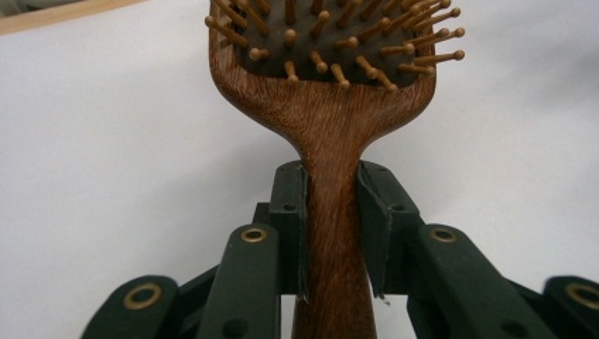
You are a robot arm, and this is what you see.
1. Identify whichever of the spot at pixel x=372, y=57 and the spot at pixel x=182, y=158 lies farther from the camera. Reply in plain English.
When the spot at pixel x=372, y=57 and the spot at pixel x=182, y=158 are compared by camera distance, the farther is the spot at pixel x=182, y=158.
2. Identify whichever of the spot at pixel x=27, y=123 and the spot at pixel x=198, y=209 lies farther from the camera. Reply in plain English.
When the spot at pixel x=27, y=123 and the spot at pixel x=198, y=209 are compared by camera distance, the farther is the spot at pixel x=27, y=123.
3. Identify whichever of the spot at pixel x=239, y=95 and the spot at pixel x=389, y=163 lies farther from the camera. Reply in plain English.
When the spot at pixel x=239, y=95 and the spot at pixel x=389, y=163 are compared by camera distance, the farther is the spot at pixel x=389, y=163.
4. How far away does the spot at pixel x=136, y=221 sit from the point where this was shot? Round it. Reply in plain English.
Measured from the camera, the spot at pixel x=136, y=221 is 17 centimetres away.
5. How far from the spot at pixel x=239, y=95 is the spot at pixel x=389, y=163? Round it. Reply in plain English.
Going straight from the spot at pixel x=389, y=163 to the spot at pixel x=239, y=95 covers 14 centimetres.
